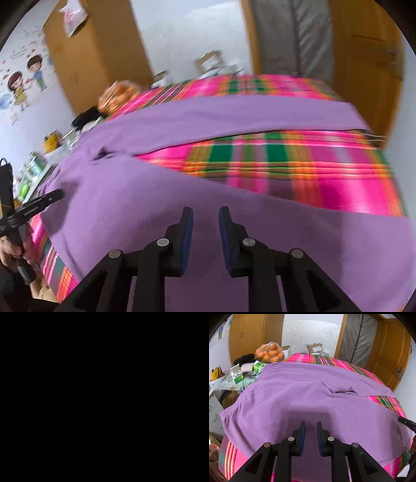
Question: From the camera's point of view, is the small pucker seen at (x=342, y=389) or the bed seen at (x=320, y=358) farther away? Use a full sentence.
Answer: As for the bed seen at (x=320, y=358) and the small pucker seen at (x=342, y=389), the farther away is the bed.

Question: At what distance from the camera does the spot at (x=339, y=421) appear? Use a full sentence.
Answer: Looking through the camera, the spot at (x=339, y=421) is about 148 mm away.

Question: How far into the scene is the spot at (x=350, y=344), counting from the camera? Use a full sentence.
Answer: From the lens, the spot at (x=350, y=344) is about 1162 mm away.

